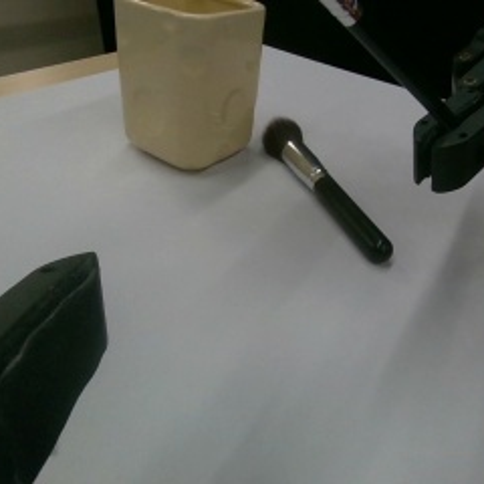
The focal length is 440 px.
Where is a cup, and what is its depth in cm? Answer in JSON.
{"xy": [188, 41], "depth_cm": 26.1}
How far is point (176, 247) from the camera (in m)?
0.258
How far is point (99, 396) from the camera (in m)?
0.180
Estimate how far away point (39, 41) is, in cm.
147.0
